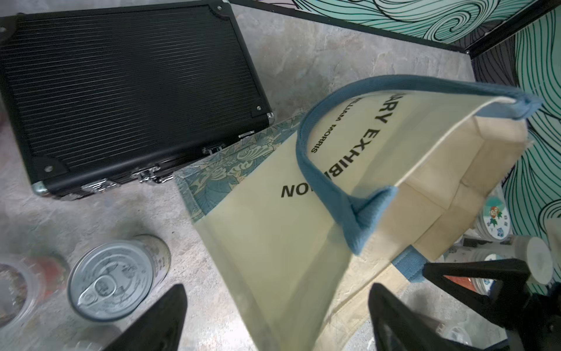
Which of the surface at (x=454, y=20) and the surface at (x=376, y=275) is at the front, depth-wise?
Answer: The surface at (x=376, y=275).
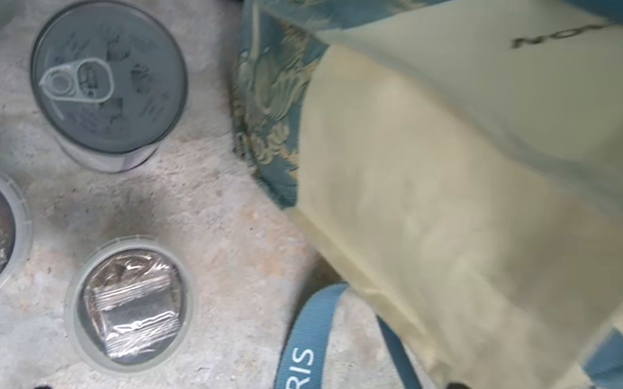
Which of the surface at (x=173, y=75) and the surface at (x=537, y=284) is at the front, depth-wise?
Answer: The surface at (x=537, y=284).
